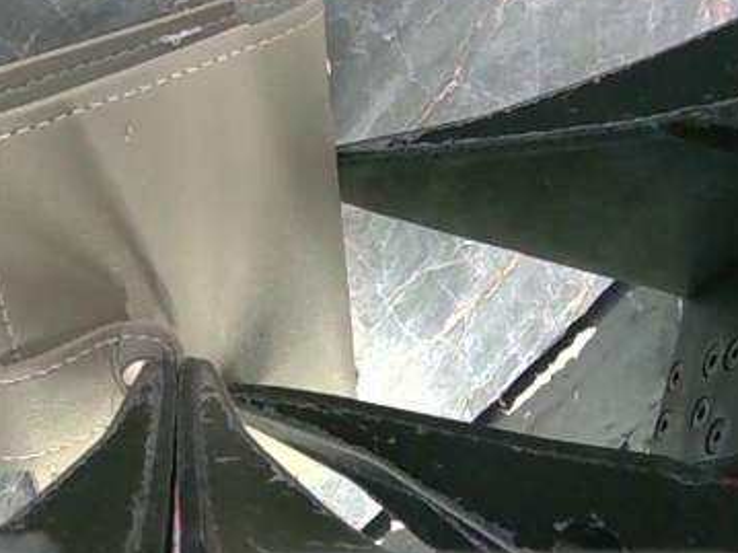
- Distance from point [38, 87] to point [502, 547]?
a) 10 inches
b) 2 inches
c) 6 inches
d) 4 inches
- d)
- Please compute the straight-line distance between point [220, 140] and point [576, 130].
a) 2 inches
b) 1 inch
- a)
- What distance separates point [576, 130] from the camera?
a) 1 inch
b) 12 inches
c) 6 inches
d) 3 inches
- c)
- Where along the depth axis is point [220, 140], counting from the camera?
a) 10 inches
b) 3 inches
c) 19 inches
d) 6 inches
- d)
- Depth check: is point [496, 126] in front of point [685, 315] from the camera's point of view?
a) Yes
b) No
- a)
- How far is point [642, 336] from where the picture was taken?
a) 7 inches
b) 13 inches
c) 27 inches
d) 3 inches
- b)
